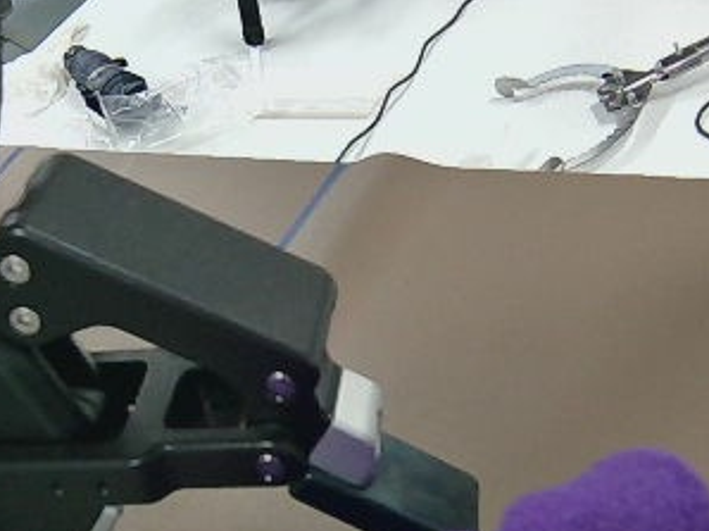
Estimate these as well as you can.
Please tell me the depth of the point at (446, 348) as seen from the camera. [centimetres] 67.5 cm.
What's the distance from my viewpoint to the point at (343, 446), in centimetres? It's about 22.8 cm away.
What is the true 3D distance from the point at (446, 348) to the point at (374, 260), in centimetres? About 11.4 cm.
Order the point at (229, 355) and the point at (688, 234) by distance to the camera: which is closest? The point at (229, 355) is the nearer one.
Of the point at (374, 260) and the point at (643, 341), which has the smaller depth? Should be the point at (643, 341).
